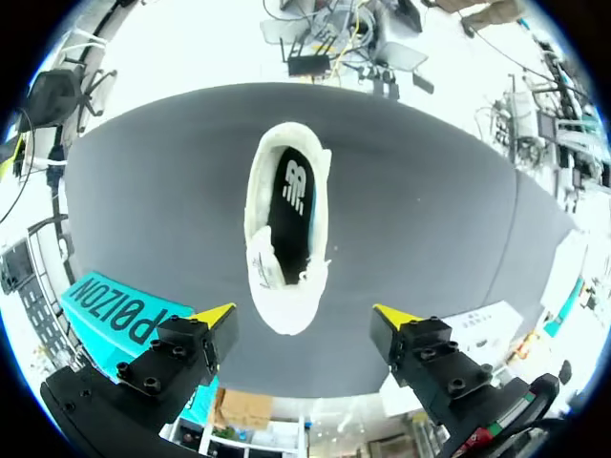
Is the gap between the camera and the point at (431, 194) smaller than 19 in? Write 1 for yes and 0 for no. 1
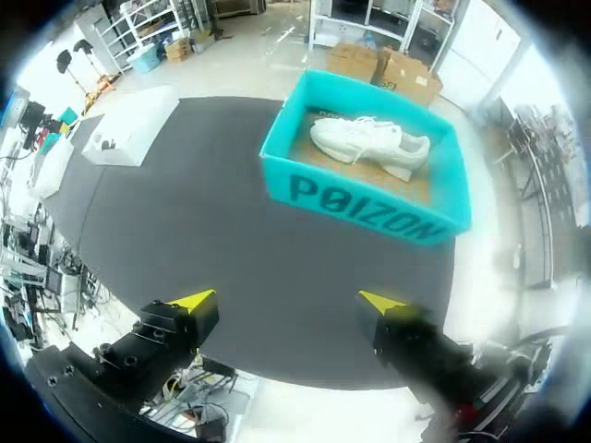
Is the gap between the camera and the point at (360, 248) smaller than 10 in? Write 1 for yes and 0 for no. 0
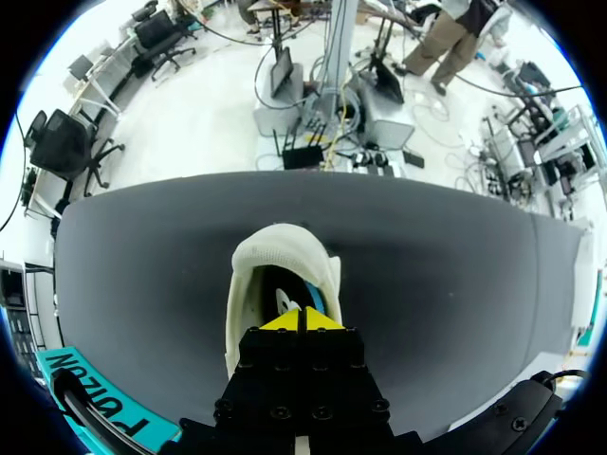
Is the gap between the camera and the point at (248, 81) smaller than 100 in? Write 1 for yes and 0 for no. 1
